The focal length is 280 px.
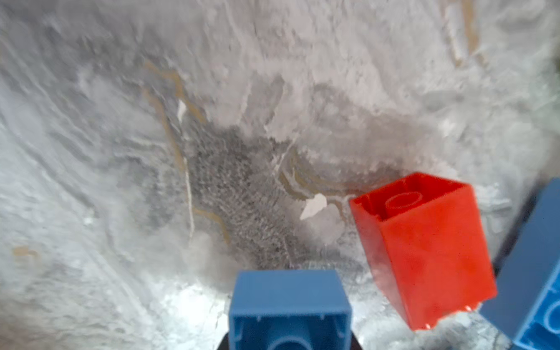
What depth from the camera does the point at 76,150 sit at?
0.107m

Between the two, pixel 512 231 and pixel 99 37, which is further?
pixel 512 231

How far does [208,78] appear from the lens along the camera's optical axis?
0.106 meters

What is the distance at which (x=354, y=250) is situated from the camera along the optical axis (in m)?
0.119

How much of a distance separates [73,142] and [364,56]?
0.371 feet

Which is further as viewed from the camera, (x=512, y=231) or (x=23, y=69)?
(x=512, y=231)

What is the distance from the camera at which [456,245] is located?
0.291 ft

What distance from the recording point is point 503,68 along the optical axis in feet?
0.371

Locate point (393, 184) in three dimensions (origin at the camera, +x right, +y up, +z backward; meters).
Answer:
(0.047, -0.004, -0.114)

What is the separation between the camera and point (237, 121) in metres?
0.109

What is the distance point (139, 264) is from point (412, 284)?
0.337ft

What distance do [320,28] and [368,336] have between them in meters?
0.124

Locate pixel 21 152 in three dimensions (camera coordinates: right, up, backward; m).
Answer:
(-0.095, 0.007, -0.105)

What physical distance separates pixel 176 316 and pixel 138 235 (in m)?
0.036

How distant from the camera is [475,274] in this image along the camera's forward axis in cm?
9.0

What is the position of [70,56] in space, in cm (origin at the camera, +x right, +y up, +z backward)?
(-7.4, 3.9, -10.2)

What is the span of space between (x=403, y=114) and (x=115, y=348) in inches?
5.90

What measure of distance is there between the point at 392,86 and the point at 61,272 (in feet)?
0.485

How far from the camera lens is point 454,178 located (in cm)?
11.8

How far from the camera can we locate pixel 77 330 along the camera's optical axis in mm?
115
